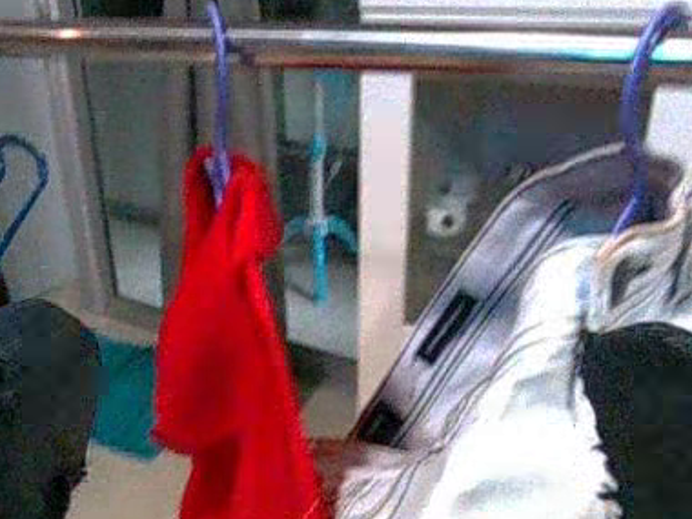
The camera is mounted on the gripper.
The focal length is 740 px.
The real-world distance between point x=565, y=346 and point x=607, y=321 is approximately 2.1 centimetres.
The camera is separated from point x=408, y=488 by 24.6 centimetres.
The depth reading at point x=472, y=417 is 24.3 centimetres.
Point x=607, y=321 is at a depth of 25.6 centimetres.
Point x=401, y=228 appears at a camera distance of 89.1 centimetres.
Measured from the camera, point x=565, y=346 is 24.6 centimetres away.
